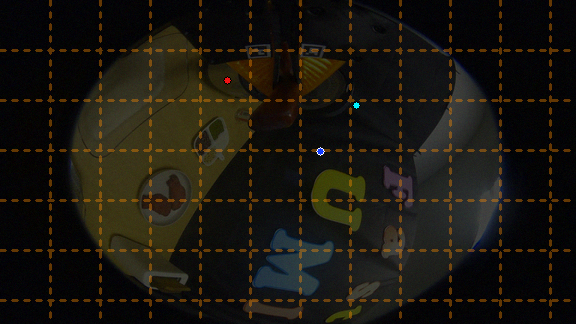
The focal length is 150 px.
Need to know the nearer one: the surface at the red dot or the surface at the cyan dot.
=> the surface at the red dot
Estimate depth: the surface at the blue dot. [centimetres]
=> approx. 85.6 centimeters
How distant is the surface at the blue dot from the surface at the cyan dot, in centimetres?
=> approx. 55.1 centimeters
